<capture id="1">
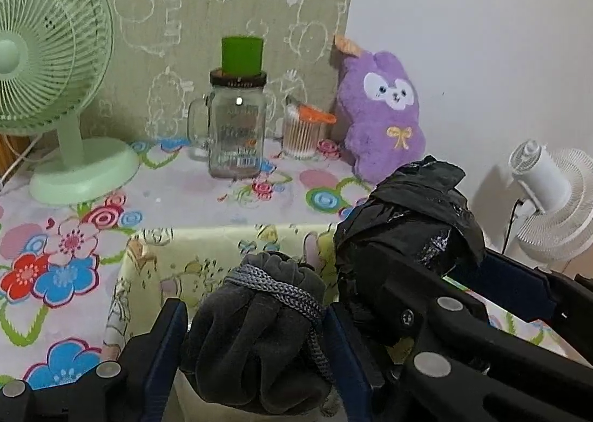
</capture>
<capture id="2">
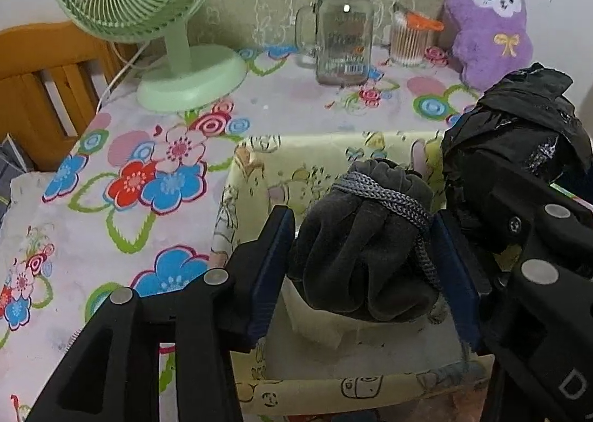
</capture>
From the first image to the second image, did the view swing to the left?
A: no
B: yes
B
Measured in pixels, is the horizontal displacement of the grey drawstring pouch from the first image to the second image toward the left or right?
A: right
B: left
A
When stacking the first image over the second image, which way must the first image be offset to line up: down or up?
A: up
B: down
A
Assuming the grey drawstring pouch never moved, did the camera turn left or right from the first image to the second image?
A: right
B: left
B
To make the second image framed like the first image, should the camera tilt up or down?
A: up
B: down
A
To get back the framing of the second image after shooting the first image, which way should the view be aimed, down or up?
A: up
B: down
B
